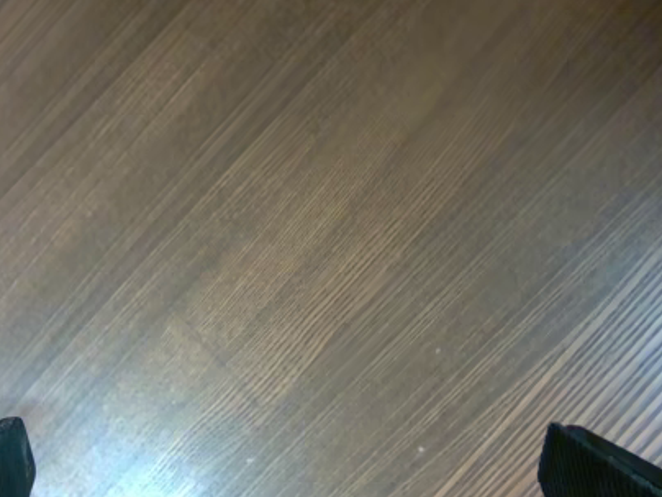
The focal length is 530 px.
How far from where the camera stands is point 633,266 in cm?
35.8

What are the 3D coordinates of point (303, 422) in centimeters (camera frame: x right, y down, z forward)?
(-1.9, 12.2, 37.2)

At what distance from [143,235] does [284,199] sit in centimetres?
11.2

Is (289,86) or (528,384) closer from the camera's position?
(528,384)

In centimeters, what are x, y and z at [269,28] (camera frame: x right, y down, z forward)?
(-4.7, -16.6, 40.1)

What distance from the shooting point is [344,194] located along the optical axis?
0.383 meters

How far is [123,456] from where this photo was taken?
1.262 feet

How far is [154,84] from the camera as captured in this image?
1.335 feet

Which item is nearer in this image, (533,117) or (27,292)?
(533,117)

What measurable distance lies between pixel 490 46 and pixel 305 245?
0.628 ft

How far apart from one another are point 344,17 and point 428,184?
5.52 inches

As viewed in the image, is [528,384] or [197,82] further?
[197,82]

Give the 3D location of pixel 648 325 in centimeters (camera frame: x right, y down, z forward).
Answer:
(20.5, 5.0, 35.4)

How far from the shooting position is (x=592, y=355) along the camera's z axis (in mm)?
356

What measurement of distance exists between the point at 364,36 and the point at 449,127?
92mm

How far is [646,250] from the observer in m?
0.358

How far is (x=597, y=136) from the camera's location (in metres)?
0.368

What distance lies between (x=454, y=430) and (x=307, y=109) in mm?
248

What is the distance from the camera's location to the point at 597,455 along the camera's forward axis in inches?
3.23

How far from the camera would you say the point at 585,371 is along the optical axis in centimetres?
35.6

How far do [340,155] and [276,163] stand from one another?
0.047m
